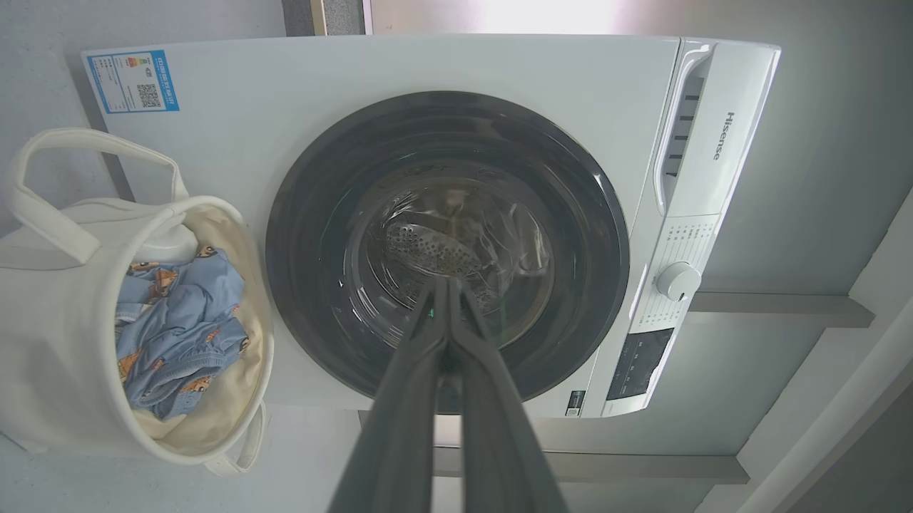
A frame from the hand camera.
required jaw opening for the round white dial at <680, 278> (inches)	2.1
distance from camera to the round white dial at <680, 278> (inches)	19.3
